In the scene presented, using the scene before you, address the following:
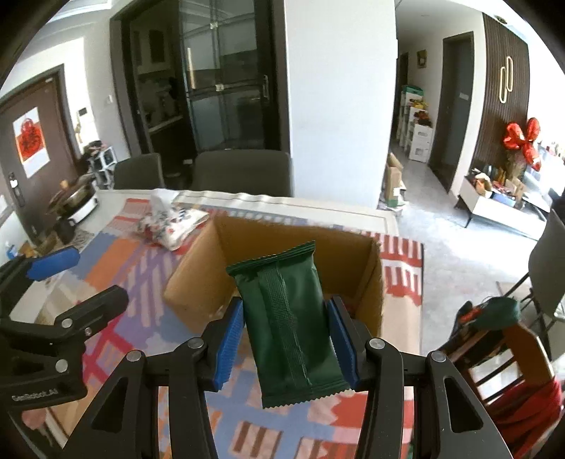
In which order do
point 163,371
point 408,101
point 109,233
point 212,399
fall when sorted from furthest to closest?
point 408,101 → point 109,233 → point 212,399 → point 163,371

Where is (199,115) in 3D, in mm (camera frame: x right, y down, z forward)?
(-632, -937, 1310)

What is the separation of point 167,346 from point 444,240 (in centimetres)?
192.6

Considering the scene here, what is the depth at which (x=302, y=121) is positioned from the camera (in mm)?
1117

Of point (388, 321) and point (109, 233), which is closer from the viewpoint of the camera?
point (388, 321)

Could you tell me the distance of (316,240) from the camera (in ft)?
0.913

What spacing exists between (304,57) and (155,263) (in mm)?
1181

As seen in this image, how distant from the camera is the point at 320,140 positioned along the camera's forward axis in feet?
3.848

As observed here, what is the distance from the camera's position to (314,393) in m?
0.096

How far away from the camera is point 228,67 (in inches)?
40.48

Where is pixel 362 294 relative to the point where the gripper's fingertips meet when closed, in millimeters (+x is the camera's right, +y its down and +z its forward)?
(106, 35, 156)

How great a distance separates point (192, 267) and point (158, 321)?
0.176 meters

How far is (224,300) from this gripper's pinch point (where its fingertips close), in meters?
0.264

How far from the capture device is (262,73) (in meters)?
1.023

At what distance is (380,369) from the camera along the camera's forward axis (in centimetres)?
6.1

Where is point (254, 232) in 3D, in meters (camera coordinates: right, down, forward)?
(-0.044, -0.015, 0.298)

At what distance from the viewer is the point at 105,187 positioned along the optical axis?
1.571 metres

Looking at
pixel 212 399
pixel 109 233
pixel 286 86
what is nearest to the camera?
pixel 212 399

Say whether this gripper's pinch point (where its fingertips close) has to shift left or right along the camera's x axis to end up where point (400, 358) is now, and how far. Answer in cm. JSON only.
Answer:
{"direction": "right", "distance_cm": 4.1}

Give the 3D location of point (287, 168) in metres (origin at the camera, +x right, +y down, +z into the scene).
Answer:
(0.006, -0.222, 0.622)

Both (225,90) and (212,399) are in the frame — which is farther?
(225,90)

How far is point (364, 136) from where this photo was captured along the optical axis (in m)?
1.085

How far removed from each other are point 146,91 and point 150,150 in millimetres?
992

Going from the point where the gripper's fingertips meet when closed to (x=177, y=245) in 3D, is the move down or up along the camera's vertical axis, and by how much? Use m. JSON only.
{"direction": "up", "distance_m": 0.030}

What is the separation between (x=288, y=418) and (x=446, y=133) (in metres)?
3.431

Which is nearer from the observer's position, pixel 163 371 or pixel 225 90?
pixel 163 371

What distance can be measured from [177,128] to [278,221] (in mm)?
2360
